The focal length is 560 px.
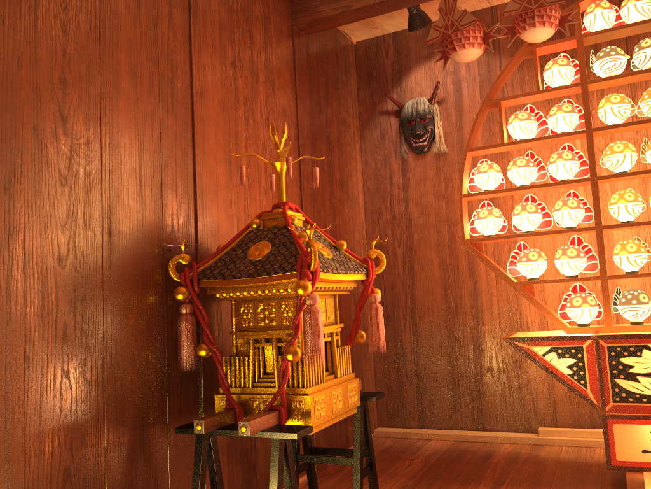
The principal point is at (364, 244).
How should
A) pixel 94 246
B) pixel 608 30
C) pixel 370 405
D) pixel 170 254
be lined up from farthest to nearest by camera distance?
pixel 370 405
pixel 608 30
pixel 170 254
pixel 94 246

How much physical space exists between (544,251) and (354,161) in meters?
1.28

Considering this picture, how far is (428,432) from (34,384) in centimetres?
228

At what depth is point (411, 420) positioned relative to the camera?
3.42 m

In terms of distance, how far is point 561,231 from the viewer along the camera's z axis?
254 cm

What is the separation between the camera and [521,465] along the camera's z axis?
2670 mm

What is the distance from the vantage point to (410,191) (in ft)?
11.5

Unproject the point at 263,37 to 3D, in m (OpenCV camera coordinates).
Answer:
(-0.49, -0.99, 2.70)

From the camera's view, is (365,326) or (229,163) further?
(365,326)

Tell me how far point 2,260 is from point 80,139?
1.46 feet

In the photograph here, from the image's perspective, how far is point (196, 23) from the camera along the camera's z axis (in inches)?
87.9

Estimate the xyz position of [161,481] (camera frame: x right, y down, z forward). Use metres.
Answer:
(-0.67, 0.78, 1.85)

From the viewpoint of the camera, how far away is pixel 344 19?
9.61ft

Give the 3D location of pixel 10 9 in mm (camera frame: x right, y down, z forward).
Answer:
(-955, -632, 1515)

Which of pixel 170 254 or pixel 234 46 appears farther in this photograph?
pixel 234 46

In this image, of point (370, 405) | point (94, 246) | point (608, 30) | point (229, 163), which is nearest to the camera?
point (94, 246)

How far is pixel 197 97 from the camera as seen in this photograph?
220 cm

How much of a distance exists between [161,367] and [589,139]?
201 centimetres

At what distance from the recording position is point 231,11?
2.48 meters

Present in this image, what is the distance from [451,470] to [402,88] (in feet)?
7.43

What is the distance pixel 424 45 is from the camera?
355cm

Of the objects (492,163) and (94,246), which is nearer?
(94,246)

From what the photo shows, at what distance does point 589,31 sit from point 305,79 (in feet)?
4.74
